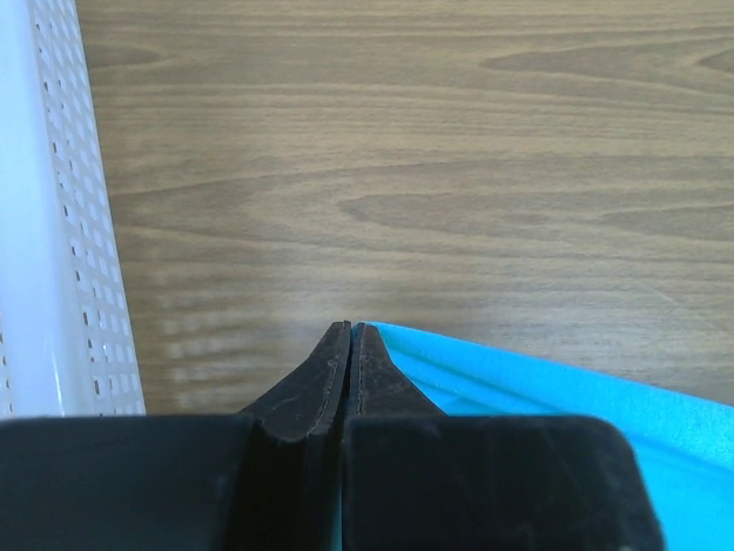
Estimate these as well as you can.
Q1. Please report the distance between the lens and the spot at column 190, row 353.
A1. 19.3 cm

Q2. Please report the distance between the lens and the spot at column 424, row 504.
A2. 3.0 cm

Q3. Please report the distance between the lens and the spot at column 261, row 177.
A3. 20.3 cm

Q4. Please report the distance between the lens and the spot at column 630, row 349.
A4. 18.9 cm

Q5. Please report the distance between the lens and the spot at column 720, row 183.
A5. 19.8 cm

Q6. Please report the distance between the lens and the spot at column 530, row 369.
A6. 18.2 cm

